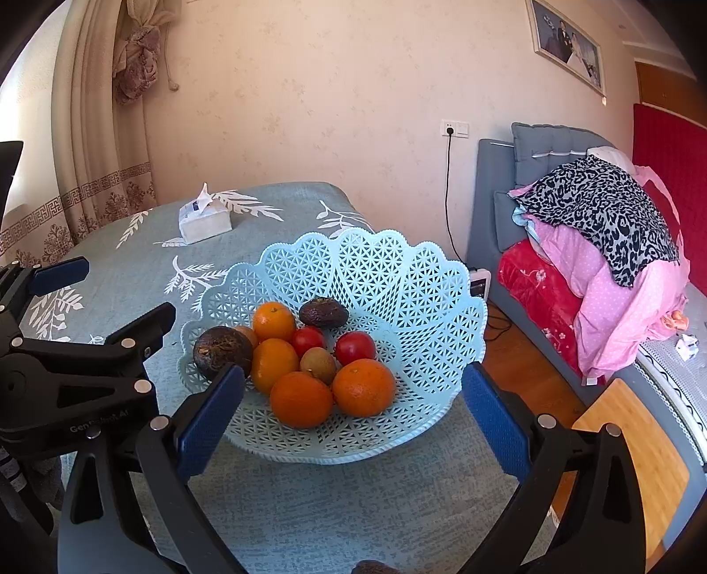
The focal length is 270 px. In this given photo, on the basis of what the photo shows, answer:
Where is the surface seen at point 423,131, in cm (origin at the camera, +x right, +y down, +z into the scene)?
(37.5, -80.5, 118.3)

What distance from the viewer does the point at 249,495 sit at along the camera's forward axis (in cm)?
11.6

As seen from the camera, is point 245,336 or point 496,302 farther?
point 496,302

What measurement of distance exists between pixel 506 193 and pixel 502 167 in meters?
0.170

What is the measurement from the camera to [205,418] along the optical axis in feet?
0.239

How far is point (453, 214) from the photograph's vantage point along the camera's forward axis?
1468 millimetres

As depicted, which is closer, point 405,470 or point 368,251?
point 405,470

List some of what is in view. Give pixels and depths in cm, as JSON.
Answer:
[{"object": "light blue lattice basket", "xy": [398, 283], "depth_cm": 24.4}, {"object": "tissue box", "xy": [204, 220], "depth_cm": 41.5}]

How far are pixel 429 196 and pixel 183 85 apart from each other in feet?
4.587

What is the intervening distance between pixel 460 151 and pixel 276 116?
38.23 inches

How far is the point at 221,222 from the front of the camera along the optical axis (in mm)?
434

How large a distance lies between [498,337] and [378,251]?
121.4 cm

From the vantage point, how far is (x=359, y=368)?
15.9 cm

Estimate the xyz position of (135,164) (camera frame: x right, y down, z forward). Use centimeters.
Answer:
(-99.0, -58.0, 85.8)

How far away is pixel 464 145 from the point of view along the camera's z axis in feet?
4.112

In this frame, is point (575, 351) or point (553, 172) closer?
point (575, 351)

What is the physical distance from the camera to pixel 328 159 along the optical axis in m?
1.174

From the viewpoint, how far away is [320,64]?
0.912m
